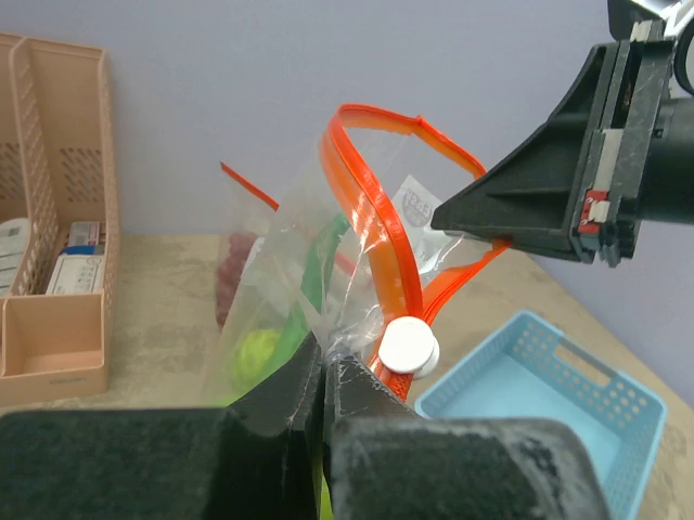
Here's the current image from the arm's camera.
- Which of the surface at 626,198 and the surface at 538,376 is the camera farther from?
= surface at 538,376
- Camera-to-surface at 563,52 range in cm? Digits only.
= 76.7
- What's the camera's distance to the surface at 600,164 in cm? Digits only.
= 17.7
- Estimate the distance from the camera to the surface at 464,394. Give it in cm. Digits only.
= 55.9
- From this vantage point, how far off is the surface at 135,281 in cm? Digits only.
= 59.4
- Need depth of the surface at 79,133 from the camera. Give it in cm. Digits only.
= 57.1
